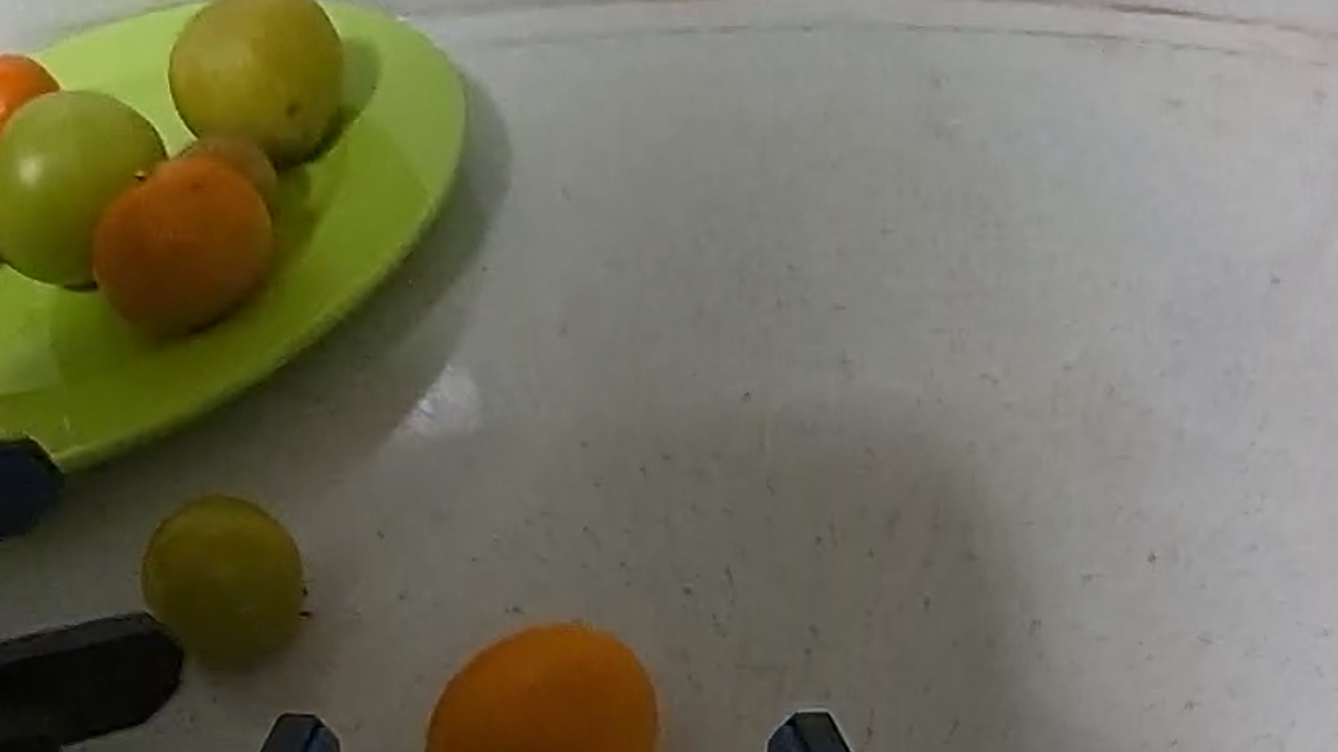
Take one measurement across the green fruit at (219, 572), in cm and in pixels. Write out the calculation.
True size ≈ 3.1 cm
Opposite edges: (170, 515), (286, 648)
Apparent size = √((286 - 170)² + (648 - 515)²) = 176 px
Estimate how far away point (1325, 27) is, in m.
0.328
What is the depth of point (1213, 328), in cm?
21.6
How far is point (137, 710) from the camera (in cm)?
13.5
